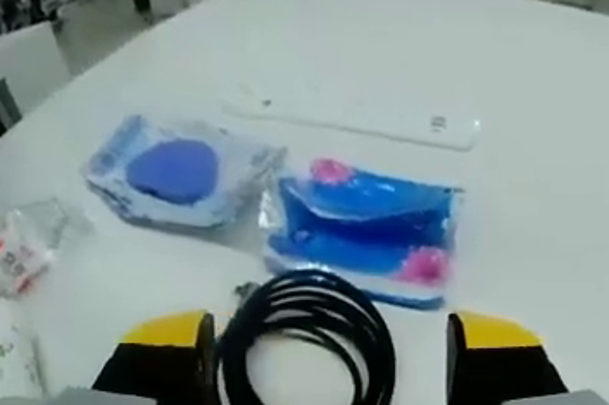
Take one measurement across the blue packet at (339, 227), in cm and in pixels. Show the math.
Physical span ≈ 14.0 cm
Edges: (260, 209), (450, 252)
Apparent span = √((450 − 260)² + (252 − 209)²) = 195 px
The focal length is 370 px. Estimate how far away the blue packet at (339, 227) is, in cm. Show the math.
Depth = focal length × physical span ÷ apparent span = 370 × 14.0 ÷ 195 = 26.6 cm
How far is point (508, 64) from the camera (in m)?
0.453
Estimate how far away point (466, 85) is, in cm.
41.6
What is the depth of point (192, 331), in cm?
8.5
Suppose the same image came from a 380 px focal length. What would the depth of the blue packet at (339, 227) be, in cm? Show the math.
Depth = focal length × physical span ÷ apparent span = 380 × 14.0 ÷ 195 = 27.3 cm
